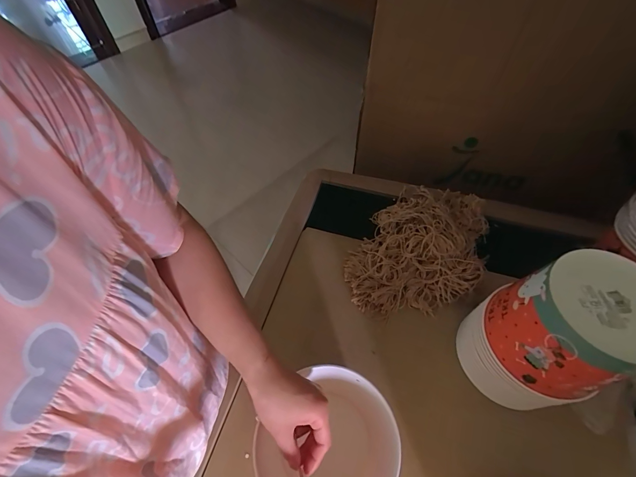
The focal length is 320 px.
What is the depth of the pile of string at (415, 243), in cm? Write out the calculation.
Edges: (343, 264), (483, 264)
True span ≈ 27.0 cm
Span in pixels = 483 − 343 = 140 px
Distance = focal length × true span ÷ span in pixels = 320 × 27.0 ÷ 140 = 61.7 cm
